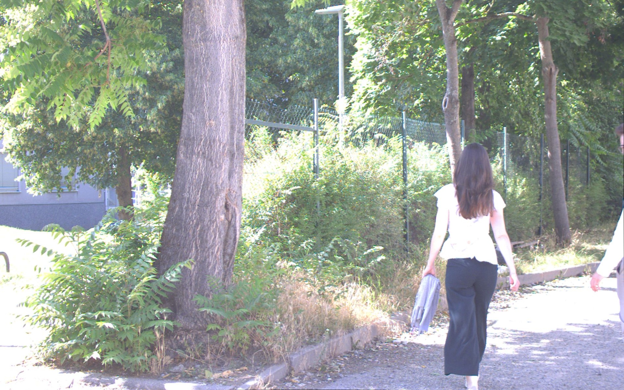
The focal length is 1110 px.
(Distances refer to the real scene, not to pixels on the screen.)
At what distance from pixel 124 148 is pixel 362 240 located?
13308 mm

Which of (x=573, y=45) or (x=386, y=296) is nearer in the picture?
(x=386, y=296)

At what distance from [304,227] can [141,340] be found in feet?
11.4

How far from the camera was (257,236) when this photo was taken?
33.8ft

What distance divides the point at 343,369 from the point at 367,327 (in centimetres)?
112

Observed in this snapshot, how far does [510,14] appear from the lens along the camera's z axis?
20.8 metres

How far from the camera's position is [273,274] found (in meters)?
8.45

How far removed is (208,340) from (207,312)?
20cm

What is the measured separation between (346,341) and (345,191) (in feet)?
10.5

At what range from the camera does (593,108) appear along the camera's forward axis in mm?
28060

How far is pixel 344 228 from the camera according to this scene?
1153 centimetres

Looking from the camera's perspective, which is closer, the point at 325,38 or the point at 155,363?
the point at 155,363

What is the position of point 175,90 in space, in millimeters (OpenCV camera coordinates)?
(-2778, -2067, 22955)

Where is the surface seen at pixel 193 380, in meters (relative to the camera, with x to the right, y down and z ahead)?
(-0.80, 1.29, 7.62)

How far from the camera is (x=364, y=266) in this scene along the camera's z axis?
10.8 metres

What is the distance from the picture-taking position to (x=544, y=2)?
16995mm

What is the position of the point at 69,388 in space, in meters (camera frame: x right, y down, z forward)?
(-1.67, 1.36, 7.74)

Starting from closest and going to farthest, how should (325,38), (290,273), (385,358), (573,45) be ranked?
(385,358), (290,273), (573,45), (325,38)

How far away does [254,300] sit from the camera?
827cm

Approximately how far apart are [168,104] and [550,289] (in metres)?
10.8

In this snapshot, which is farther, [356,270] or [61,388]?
[356,270]

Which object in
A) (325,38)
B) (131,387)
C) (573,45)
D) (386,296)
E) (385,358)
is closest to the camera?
(131,387)

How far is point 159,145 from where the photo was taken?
2326 cm
